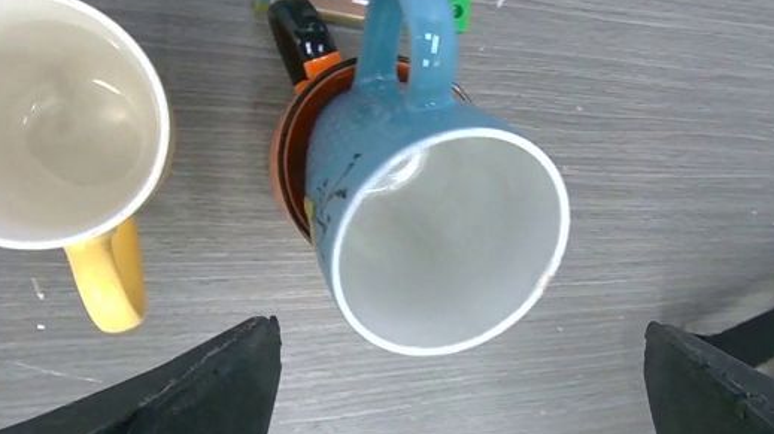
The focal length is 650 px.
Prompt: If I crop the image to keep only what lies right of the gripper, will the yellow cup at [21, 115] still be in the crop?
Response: no

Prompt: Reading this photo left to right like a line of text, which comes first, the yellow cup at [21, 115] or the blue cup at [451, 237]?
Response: the yellow cup

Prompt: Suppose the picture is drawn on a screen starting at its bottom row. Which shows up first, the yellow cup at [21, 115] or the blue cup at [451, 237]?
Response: the blue cup

